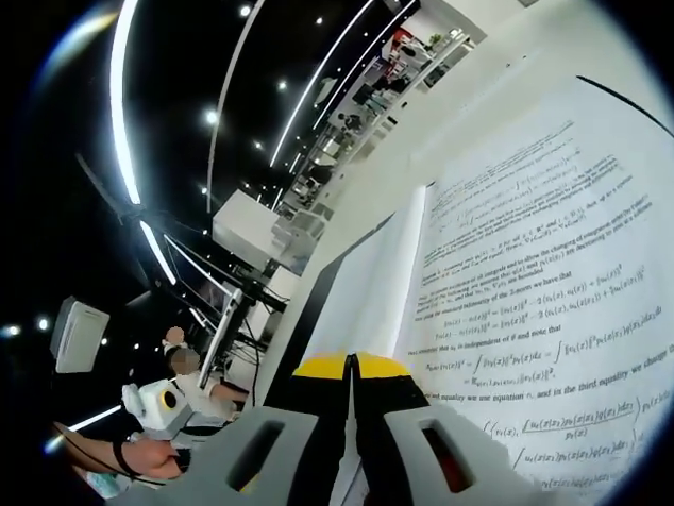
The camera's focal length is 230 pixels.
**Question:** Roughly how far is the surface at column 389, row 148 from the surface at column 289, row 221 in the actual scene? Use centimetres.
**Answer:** 337 centimetres.

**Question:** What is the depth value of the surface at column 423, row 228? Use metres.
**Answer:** 0.19 metres.

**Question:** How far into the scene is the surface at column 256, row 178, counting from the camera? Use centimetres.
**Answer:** 491 centimetres.

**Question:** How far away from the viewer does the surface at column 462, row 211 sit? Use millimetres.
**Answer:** 143 millimetres.

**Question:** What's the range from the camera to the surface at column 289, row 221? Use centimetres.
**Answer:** 386 centimetres.

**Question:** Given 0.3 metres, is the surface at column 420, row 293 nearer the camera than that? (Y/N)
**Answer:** Y.

